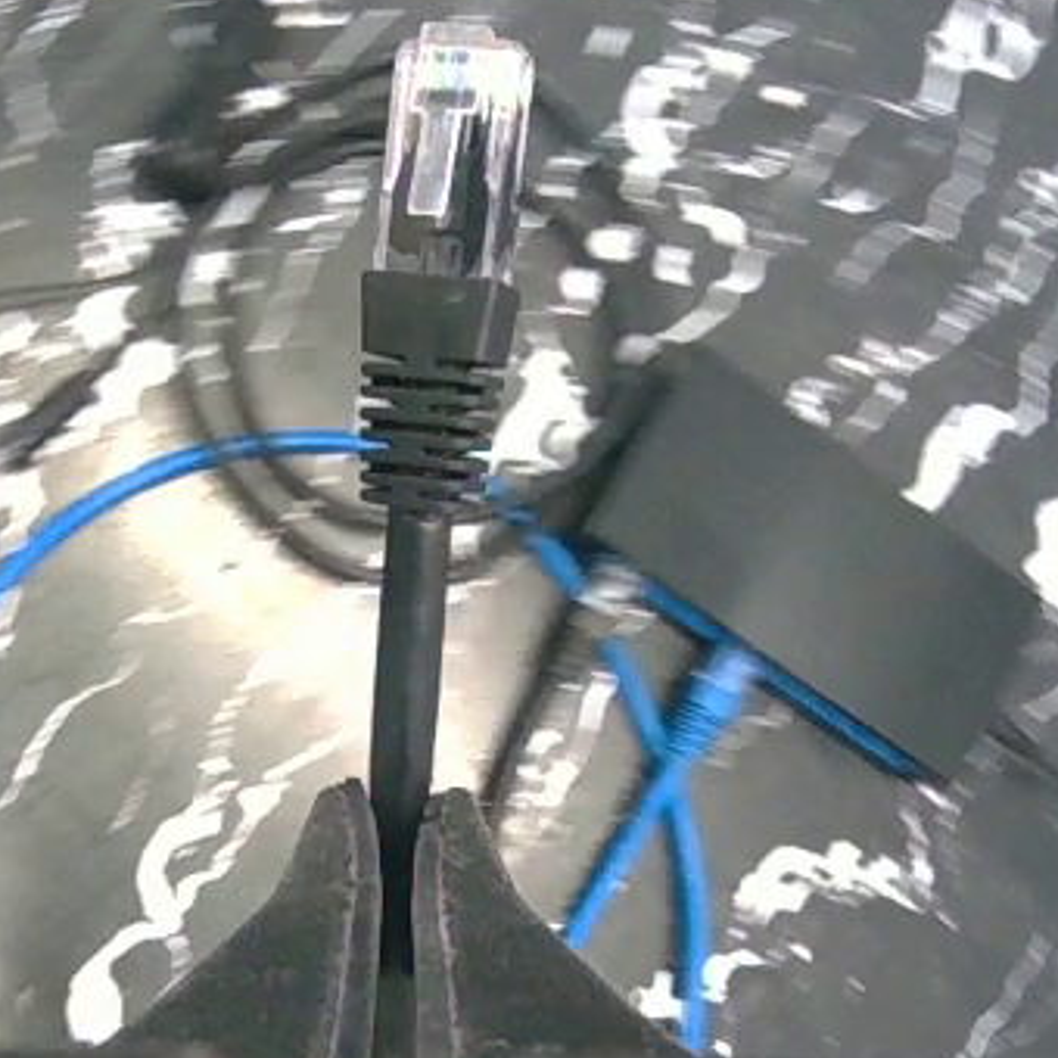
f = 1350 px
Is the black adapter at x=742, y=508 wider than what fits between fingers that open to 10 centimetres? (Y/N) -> N.
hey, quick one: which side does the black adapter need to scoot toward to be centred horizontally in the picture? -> Left.
